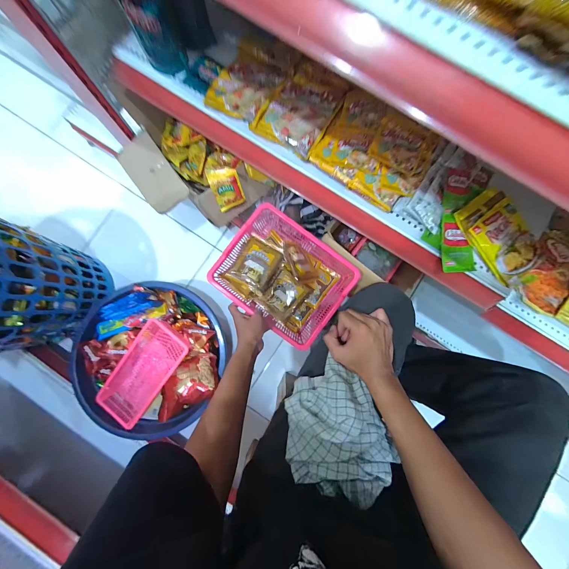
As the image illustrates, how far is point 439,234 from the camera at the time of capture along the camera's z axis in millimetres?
454

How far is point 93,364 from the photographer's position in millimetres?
727

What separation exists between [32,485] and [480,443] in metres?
1.22

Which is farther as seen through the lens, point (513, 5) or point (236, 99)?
point (236, 99)

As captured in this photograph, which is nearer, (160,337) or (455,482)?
(455,482)

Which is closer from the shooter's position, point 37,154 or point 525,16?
point 525,16

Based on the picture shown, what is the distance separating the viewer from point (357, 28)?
0.21 m

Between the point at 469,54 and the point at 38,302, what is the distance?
88.5 cm

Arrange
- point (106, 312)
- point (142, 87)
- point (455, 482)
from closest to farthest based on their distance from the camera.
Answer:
point (455, 482), point (142, 87), point (106, 312)

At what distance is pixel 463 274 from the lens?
46.9 centimetres

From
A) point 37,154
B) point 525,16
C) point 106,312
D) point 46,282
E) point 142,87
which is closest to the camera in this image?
point 525,16

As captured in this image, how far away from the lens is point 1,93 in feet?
3.75

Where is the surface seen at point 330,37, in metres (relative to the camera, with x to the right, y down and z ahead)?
(0.041, -0.220, 0.226)

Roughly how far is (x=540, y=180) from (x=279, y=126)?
38.4 cm

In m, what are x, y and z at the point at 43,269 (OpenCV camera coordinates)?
(-0.595, -0.037, 0.631)

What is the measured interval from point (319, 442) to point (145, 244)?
34.52 inches

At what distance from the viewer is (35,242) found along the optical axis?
0.65 metres

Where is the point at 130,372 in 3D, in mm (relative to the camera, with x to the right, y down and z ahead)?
(-439, 251, 728)

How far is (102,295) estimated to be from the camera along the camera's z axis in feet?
2.75

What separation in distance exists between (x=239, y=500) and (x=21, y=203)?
180.3cm

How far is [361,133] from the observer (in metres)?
0.46

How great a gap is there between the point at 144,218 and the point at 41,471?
4.883ft

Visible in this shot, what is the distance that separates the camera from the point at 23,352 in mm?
803
